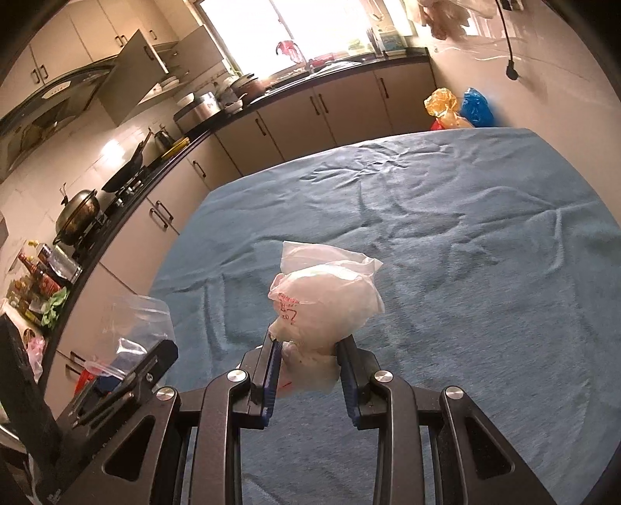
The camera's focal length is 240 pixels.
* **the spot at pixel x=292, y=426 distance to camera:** 14.2 centimeters
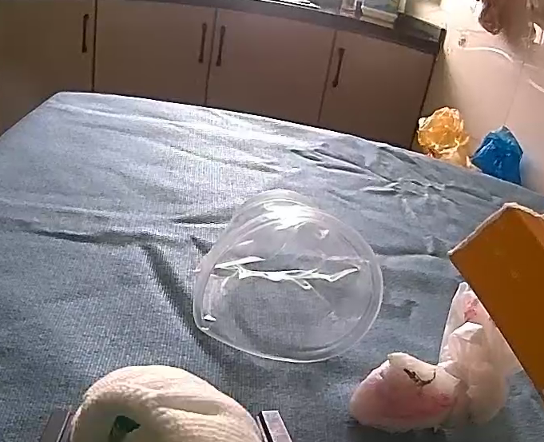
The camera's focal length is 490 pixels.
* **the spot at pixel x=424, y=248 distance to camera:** 34.9 centimeters
